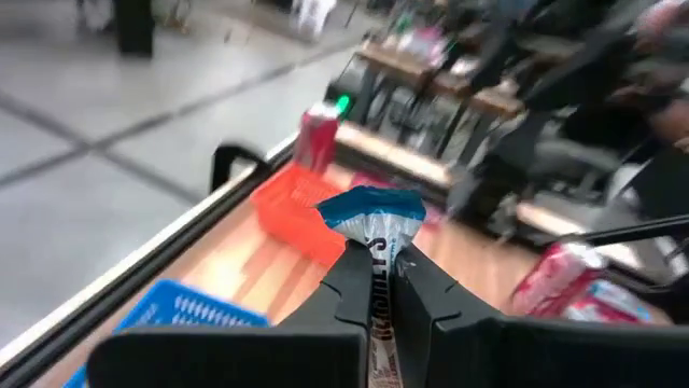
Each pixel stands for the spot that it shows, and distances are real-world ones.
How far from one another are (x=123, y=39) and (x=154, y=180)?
1723 millimetres

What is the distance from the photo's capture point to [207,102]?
2.62m

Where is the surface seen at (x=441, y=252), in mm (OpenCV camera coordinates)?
(156, 92, 572)

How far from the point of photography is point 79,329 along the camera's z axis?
12.32 inches

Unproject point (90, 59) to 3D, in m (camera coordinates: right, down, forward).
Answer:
(-1.945, -1.041, 2.623)

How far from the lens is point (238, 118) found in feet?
8.43

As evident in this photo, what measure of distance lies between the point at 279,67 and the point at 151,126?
1.83m

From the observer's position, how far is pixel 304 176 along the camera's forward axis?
0.55 meters

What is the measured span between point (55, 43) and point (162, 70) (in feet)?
2.52

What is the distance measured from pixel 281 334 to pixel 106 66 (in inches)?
130.33

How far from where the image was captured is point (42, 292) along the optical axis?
1.18 meters

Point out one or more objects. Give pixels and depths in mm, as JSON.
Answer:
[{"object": "blue-and-white wrapped candy bar", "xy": [377, 221], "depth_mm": 96}]

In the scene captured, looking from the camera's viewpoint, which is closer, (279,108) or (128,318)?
(128,318)

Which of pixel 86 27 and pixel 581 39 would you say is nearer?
pixel 581 39

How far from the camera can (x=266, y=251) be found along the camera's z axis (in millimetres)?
469

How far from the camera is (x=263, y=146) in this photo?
2.35 m

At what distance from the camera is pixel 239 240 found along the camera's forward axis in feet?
1.54

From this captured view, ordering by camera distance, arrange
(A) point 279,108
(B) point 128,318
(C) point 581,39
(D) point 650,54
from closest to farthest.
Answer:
(D) point 650,54 → (C) point 581,39 → (B) point 128,318 → (A) point 279,108
